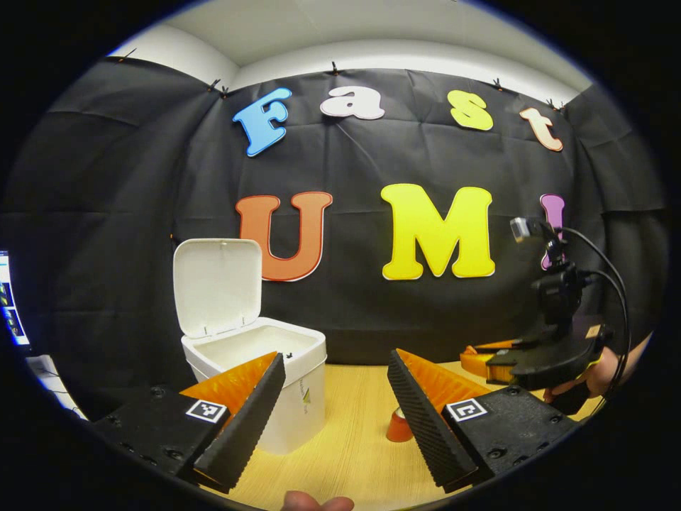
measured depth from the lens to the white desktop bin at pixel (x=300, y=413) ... 30.0 centimeters
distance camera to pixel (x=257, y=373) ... 10.6 centimeters
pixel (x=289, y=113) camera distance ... 70.0 centimeters
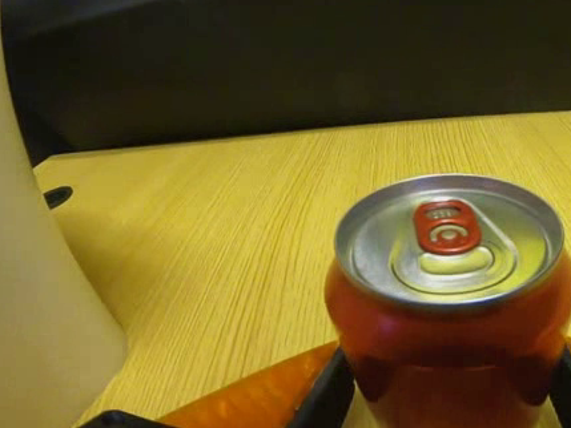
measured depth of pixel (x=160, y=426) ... 9.3 centimeters
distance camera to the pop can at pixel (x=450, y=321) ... 8.0 centimeters
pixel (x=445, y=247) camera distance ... 8.8 centimeters
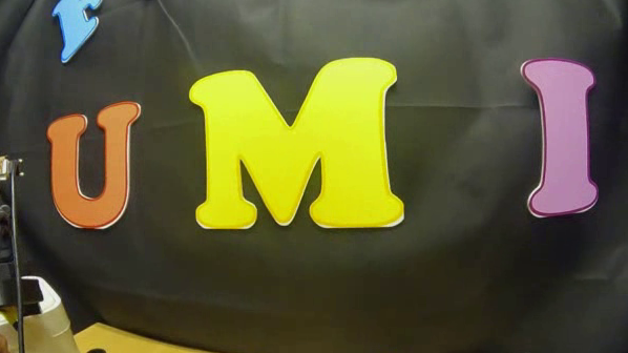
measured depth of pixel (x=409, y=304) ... 53.9 centimeters
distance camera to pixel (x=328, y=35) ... 55.7 centimeters
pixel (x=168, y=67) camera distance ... 62.5 centimeters
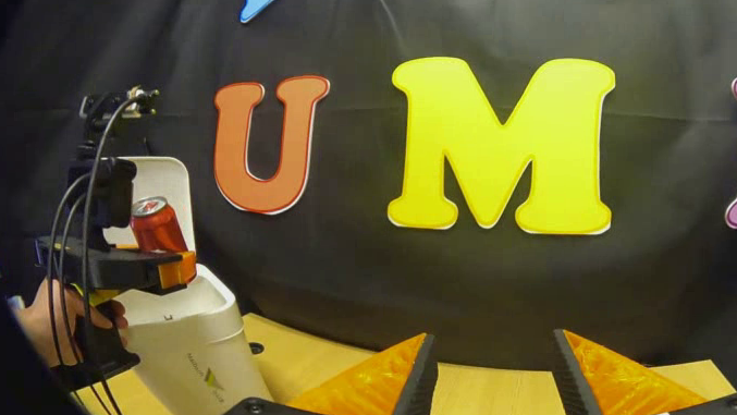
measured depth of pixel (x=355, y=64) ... 61.9 centimeters
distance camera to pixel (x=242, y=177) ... 76.9 centimeters
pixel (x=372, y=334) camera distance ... 71.6 centimeters
